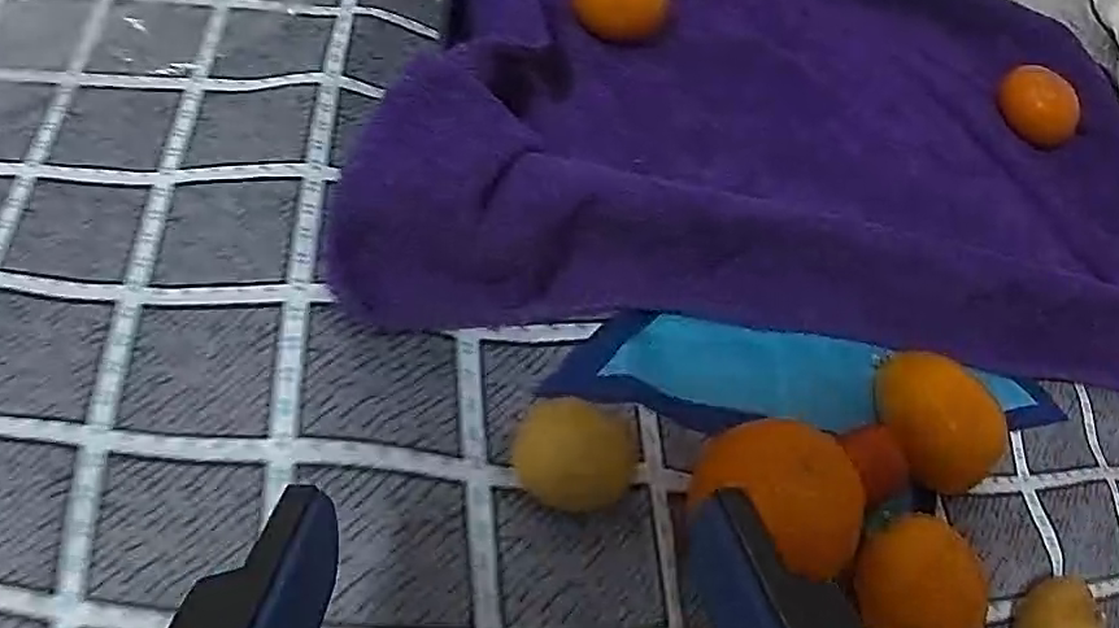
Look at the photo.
Would 'it's to the left of the orange @ <799, 479>' be a correct hint for locating the small yellow-brown round fruit @ <575, 456> in this photo?
(A) no
(B) yes
Answer: B
Suppose a straight sweep across the picture passes the small yellow-brown round fruit @ <575, 456> and then the orange @ <799, 479>. Does it end on the right or left side?
(A) right
(B) left
Answer: A
